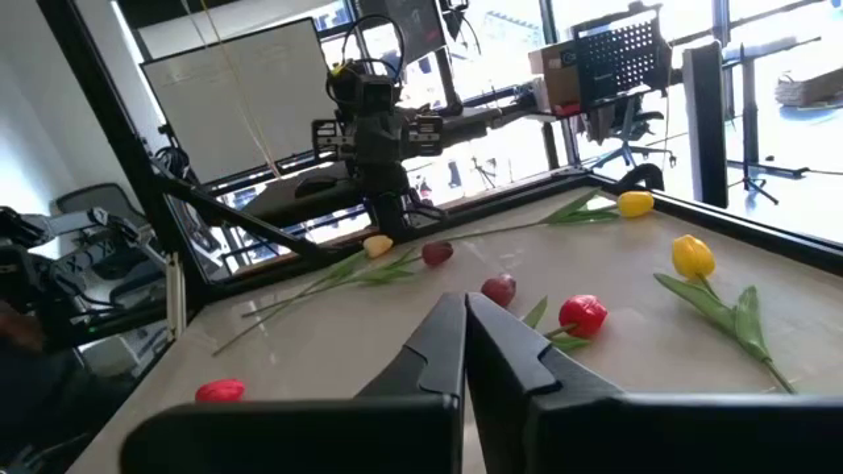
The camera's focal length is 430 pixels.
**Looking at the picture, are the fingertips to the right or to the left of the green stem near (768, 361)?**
left

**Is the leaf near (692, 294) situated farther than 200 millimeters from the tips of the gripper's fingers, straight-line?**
yes

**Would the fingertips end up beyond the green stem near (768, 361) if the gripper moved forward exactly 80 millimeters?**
no

